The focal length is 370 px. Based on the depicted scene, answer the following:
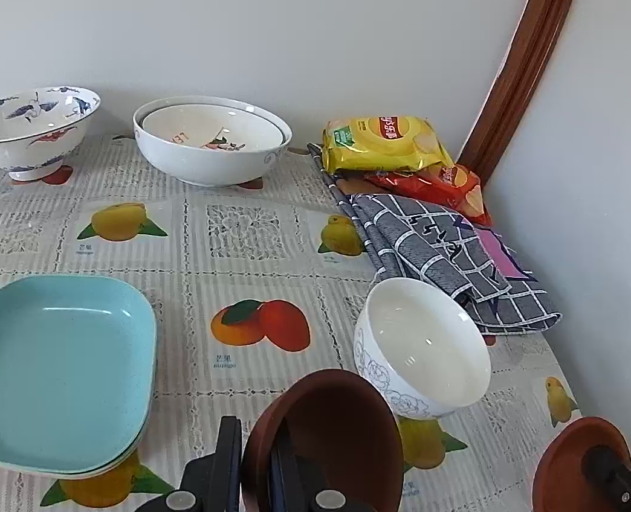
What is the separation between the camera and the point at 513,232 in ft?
2.195

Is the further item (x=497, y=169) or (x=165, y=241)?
(x=497, y=169)

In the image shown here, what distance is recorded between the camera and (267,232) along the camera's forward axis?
0.403 m

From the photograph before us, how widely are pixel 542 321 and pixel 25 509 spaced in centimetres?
55.9

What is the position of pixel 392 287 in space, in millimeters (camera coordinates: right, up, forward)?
(66, -25, 313)

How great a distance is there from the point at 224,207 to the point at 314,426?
31.4 cm

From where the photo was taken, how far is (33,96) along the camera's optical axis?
0.381m

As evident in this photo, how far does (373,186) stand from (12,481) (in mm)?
560

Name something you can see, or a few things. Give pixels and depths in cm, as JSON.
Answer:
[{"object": "blue-and-red crane-pattern footed bowl", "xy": [33, 127], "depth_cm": 39.4}, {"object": "small brown saucer", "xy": [330, 445], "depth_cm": 12.5}, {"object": "red chip bag", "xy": [445, 187], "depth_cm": 54.1}]

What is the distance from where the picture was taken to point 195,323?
0.928ft

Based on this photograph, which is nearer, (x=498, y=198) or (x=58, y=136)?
(x=58, y=136)

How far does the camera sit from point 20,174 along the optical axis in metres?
0.347

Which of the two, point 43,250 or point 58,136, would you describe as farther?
point 58,136

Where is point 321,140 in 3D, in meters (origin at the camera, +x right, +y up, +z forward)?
(0.015, 0.203, 0.634)

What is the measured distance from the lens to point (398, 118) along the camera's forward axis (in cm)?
53.8

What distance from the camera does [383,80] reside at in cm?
59.2

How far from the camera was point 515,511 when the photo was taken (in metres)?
0.246

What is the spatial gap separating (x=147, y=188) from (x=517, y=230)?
0.646 metres
